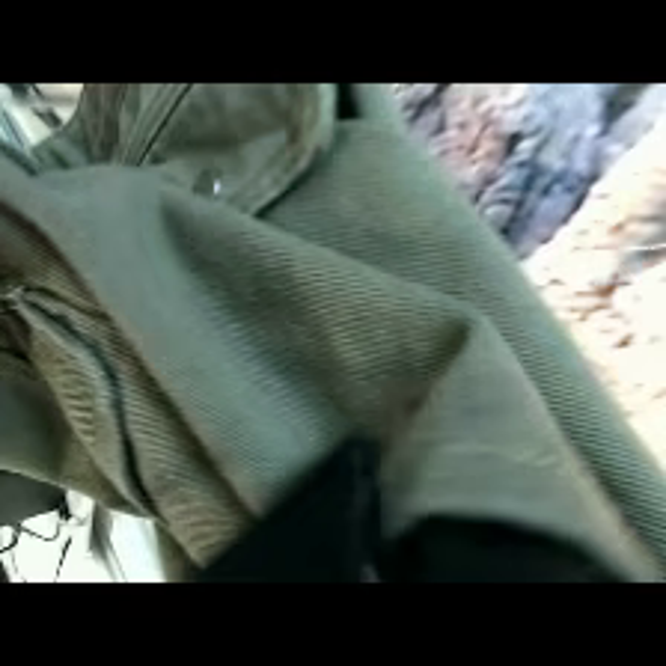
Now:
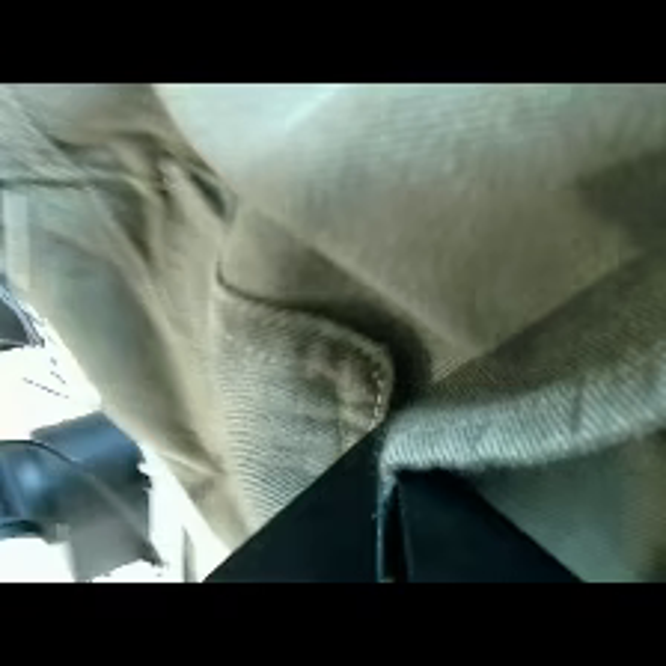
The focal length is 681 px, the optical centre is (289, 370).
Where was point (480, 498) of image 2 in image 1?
on the gripper
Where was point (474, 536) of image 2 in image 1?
on the gripper
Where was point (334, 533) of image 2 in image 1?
on the gripper
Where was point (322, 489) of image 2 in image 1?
on the gripper
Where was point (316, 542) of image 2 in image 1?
on the gripper
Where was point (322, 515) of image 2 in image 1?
on the gripper
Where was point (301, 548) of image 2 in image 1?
on the gripper
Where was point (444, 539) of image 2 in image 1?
on the gripper
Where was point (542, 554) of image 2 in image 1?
on the gripper
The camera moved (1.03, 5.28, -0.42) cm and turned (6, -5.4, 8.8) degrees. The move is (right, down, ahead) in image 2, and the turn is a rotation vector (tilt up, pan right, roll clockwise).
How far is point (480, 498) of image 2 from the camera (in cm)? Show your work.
Match in image 1: it moves with the camera, so can't triangulate
Estimated depth: about 12.4 cm
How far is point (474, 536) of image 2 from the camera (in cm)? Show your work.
Match in image 1: it moves with the camera, so can't triangulate
Estimated depth: about 10.9 cm
